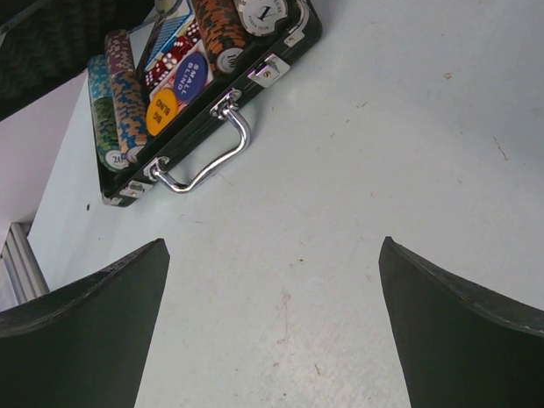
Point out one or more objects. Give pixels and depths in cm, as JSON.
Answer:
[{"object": "blue round button", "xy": [190, 76], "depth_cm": 35.7}]

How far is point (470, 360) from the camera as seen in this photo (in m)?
0.081

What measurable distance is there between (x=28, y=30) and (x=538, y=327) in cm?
46.9

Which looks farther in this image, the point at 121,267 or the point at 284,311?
the point at 284,311

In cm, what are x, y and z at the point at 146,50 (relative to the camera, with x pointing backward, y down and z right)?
(-41.6, -16.9, -13.7)

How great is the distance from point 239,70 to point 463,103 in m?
0.170

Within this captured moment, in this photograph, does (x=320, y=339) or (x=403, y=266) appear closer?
(x=403, y=266)

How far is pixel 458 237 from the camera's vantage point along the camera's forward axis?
0.217 metres

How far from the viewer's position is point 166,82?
1.279ft

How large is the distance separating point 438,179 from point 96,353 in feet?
0.676

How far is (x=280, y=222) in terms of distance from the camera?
0.303 m

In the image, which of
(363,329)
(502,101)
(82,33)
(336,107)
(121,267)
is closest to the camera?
(121,267)

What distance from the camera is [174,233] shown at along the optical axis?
39.0 cm

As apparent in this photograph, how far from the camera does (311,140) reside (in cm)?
29.4

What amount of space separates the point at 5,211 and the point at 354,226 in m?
0.699

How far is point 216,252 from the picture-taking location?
34.6cm

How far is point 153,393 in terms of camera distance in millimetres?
377

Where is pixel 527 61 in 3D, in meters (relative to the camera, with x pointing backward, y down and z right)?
(-0.206, -0.079, 0.142)
